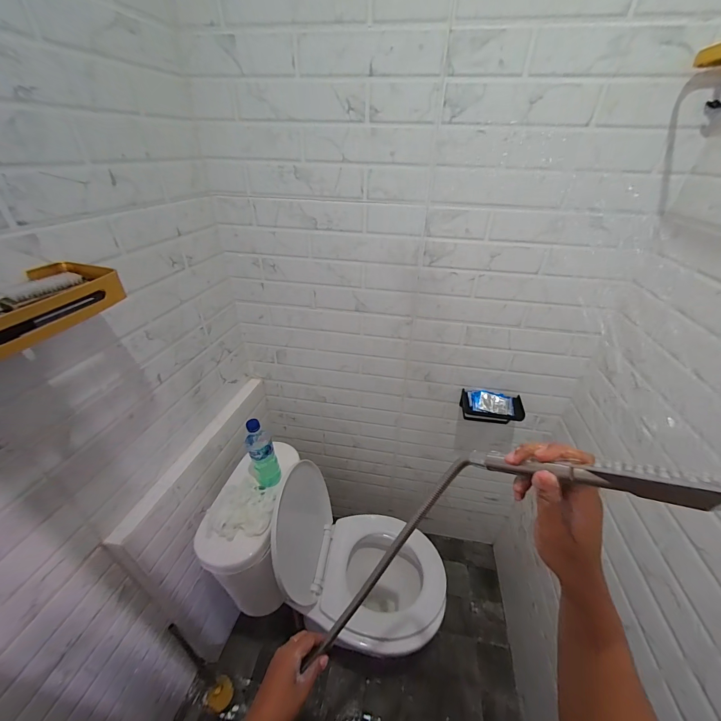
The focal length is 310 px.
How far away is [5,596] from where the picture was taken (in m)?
0.52

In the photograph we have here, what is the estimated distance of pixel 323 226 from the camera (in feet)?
2.68

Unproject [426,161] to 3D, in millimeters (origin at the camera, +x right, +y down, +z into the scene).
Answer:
(150, -447, 703)

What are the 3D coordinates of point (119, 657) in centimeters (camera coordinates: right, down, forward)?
(-58.8, 72.4, 76.3)

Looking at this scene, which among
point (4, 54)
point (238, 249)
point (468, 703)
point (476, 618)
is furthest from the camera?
point (476, 618)

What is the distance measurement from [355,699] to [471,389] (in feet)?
3.64

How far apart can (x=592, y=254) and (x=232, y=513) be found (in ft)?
3.53

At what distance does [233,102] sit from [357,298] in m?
0.53

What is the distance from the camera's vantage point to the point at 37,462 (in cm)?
52.8

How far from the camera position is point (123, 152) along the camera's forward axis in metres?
0.59

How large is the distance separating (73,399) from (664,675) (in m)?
1.18

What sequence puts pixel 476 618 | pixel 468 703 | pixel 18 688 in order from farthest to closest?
pixel 476 618 > pixel 468 703 > pixel 18 688

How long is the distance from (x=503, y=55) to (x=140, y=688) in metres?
1.72

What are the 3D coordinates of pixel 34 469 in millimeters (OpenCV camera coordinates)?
(-550, 184, 527)

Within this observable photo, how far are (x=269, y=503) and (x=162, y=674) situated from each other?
66.3 cm

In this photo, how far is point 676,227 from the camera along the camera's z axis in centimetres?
64.0

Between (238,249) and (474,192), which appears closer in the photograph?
(474,192)

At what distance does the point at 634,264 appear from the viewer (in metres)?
0.70

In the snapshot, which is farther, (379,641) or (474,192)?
(379,641)

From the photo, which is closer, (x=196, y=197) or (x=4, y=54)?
(x=4, y=54)

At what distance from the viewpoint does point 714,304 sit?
0.54m

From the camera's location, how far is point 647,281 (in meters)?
0.68

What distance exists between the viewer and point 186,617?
933 mm
